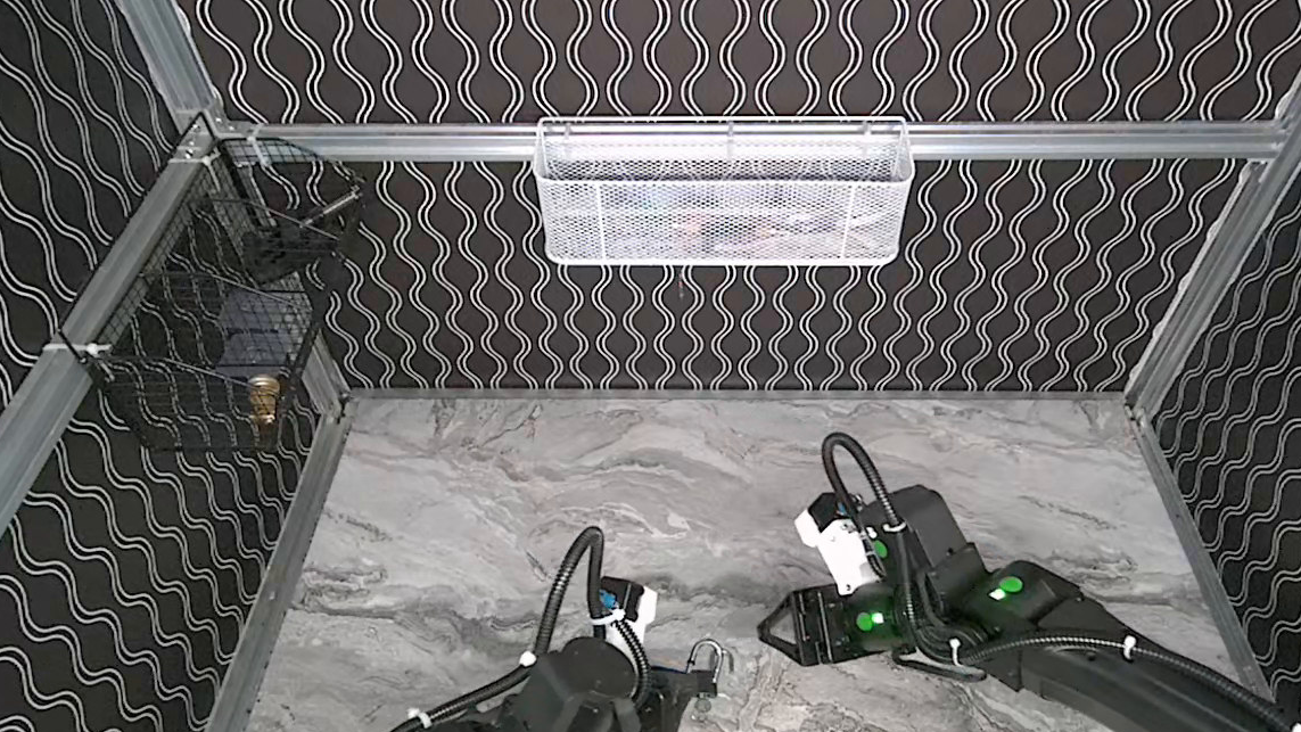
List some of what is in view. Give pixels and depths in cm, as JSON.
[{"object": "black wire basket", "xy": [235, 269], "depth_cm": 101.5}, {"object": "brass padlock in basket", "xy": [264, 388], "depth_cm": 82.8}, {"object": "white wire mesh basket", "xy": [724, 178], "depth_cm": 60.2}]
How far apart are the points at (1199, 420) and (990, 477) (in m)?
0.283
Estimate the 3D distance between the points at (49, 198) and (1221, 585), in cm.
132.7
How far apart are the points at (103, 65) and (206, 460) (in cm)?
40.1
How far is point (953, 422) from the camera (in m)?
1.194
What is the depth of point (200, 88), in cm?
89.1
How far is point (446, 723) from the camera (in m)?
0.587
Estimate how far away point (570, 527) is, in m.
1.074
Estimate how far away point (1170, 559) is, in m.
1.053
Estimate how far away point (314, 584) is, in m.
1.030
